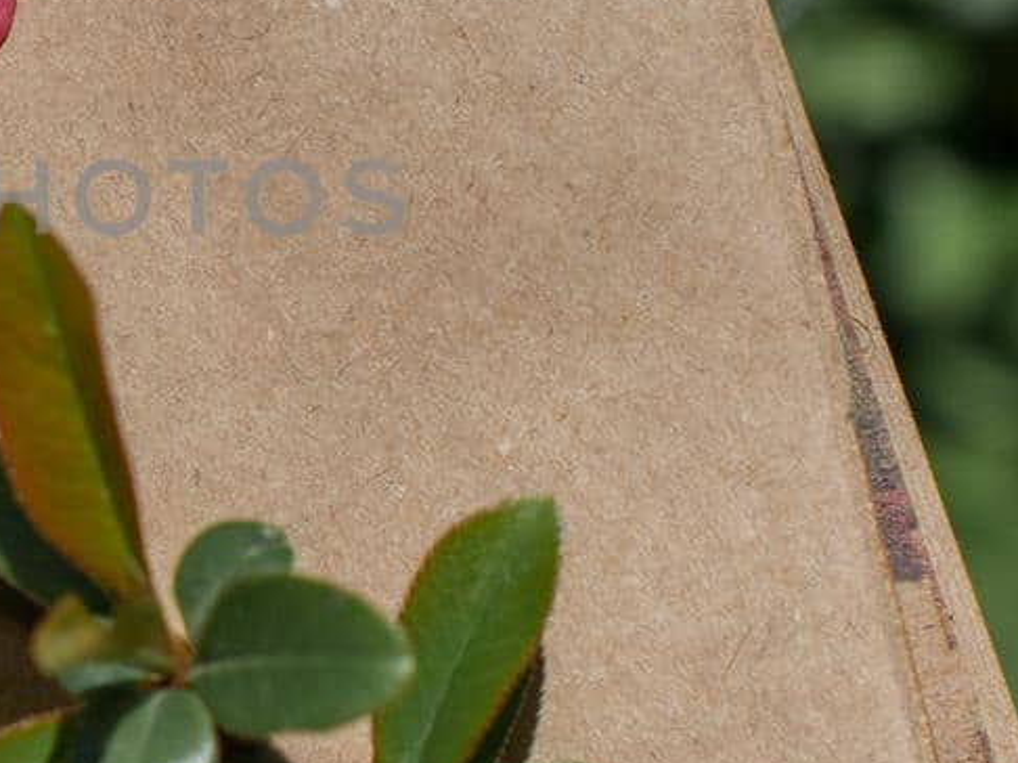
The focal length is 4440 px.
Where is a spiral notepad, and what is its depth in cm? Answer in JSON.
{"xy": [202, 97], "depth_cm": 27.5}
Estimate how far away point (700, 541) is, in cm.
27.2
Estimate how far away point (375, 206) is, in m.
0.274
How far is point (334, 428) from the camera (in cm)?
27.3
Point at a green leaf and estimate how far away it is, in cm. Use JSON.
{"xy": [59, 399], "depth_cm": 24.1}
